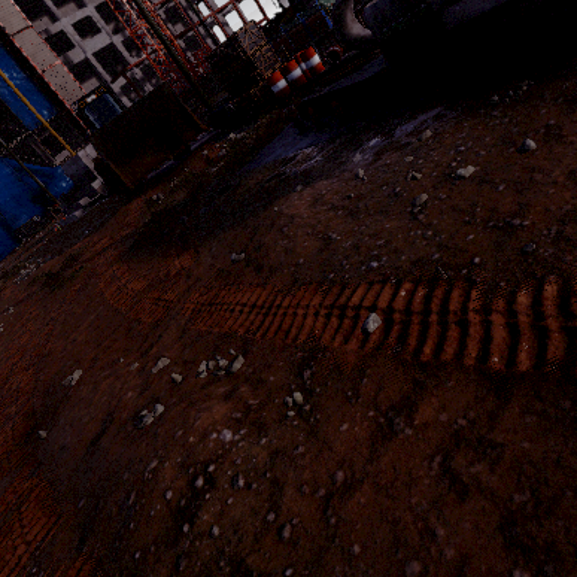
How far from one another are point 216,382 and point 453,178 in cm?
294

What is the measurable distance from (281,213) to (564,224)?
3704 mm

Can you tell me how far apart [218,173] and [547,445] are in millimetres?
11651

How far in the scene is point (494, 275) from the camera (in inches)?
132

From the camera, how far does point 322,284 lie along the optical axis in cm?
445

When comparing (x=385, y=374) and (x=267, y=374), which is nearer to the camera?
(x=385, y=374)

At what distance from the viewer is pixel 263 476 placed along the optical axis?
2909 mm

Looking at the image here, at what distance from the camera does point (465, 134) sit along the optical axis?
5.31 meters

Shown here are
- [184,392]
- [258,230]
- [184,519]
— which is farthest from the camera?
[258,230]

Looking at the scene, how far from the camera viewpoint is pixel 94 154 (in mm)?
30216

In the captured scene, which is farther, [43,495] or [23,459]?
[23,459]

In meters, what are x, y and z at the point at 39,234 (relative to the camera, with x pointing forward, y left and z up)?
(40.97, 21.47, 4.65)

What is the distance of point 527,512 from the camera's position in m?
2.03

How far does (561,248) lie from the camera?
316 cm

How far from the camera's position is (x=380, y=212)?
16.2 ft

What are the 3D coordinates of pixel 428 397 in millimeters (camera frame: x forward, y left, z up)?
(2775, -810, -628)

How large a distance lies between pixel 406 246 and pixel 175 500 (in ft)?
8.80

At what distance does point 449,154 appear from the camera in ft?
16.9

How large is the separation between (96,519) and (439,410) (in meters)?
2.60

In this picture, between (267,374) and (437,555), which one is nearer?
(437,555)

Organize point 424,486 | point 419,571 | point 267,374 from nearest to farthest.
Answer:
point 419,571 → point 424,486 → point 267,374

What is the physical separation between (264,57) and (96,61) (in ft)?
154

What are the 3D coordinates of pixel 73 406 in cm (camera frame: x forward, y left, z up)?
(534, 240, -131)
